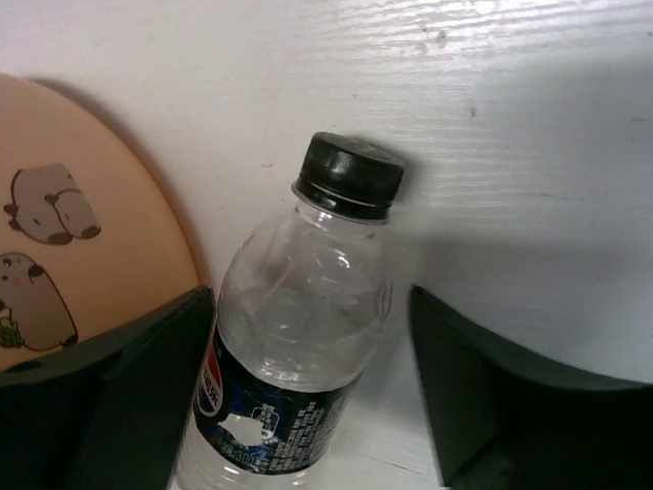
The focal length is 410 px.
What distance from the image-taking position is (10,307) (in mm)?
118

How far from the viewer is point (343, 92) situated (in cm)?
13.5

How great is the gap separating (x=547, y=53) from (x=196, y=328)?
132 mm

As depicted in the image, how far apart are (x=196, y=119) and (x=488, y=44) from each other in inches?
4.42

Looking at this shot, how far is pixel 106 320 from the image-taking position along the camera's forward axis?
0.143 metres

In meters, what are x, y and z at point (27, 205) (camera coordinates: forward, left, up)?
(0.131, 0.097, 0.013)

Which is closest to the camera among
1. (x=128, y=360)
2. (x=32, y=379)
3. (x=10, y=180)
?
(x=32, y=379)

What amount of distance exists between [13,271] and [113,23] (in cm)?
11.0

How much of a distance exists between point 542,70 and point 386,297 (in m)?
0.085

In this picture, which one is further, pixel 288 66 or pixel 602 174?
pixel 288 66

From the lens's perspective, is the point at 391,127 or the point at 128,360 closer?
the point at 128,360

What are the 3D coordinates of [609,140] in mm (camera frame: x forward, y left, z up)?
(108, -76, 28)

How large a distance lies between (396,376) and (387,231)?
0.213ft

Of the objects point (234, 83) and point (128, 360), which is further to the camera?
point (234, 83)

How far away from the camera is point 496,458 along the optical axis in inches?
3.03

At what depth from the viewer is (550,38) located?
0.105 m

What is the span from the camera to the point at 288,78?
142 millimetres

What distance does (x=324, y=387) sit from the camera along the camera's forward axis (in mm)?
126

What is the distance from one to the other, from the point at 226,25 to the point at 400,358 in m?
0.143

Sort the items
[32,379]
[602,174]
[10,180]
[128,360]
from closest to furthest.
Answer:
[32,379] < [128,360] < [602,174] < [10,180]

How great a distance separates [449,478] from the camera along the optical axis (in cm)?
10.5

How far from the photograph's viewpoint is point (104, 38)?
172 mm

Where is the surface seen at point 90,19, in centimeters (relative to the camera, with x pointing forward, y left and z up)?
(17.2, 10.0, 9.6)
